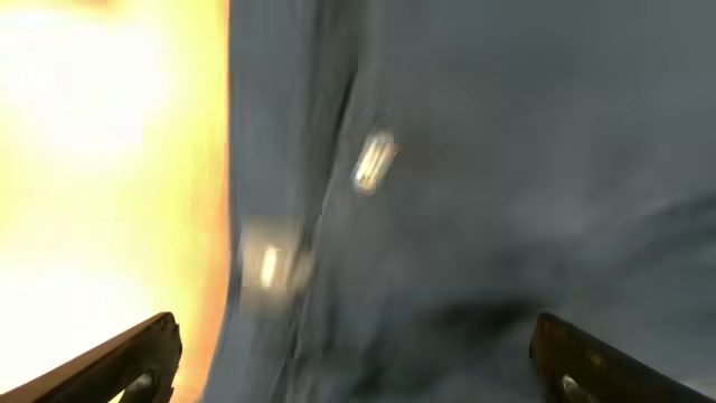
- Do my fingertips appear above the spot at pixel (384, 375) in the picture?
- yes
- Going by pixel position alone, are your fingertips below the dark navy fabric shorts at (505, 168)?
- yes
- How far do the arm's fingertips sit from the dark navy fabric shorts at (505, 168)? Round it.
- 18 centimetres
